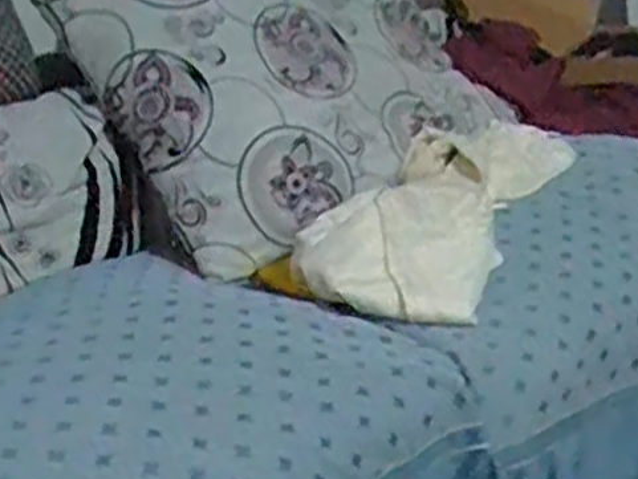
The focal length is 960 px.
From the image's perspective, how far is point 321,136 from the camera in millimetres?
1507

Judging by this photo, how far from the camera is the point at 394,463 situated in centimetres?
110.0

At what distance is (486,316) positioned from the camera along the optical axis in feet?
4.248

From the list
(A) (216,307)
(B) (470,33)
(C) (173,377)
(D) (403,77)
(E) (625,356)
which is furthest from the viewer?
(B) (470,33)

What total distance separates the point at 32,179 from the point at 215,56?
35.3 centimetres

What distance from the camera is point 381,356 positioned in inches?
47.07

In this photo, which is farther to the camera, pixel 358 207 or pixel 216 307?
pixel 358 207

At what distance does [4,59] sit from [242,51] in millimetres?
492

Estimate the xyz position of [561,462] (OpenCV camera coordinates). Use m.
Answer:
(0.313, 0.288, 1.247)

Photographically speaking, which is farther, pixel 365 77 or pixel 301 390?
pixel 365 77

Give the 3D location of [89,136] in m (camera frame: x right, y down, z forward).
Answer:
(-0.350, -0.158, 1.467)

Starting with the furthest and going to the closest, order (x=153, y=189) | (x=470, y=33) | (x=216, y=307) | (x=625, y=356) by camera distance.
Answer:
(x=470, y=33) → (x=153, y=189) → (x=625, y=356) → (x=216, y=307)

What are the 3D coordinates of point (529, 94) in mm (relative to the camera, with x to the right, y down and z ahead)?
(420, -288, 1912)

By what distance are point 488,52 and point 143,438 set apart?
128.2cm

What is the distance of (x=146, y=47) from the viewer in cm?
148.6

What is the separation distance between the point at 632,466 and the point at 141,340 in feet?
2.587

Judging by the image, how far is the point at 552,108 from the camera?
74.89 inches

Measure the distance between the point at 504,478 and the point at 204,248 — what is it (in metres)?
0.547

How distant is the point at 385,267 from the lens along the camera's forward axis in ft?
4.336

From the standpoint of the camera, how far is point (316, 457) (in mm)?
1042

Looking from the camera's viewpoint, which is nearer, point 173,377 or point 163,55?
point 173,377

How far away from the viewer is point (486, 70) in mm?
1939

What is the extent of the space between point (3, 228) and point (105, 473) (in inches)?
20.38
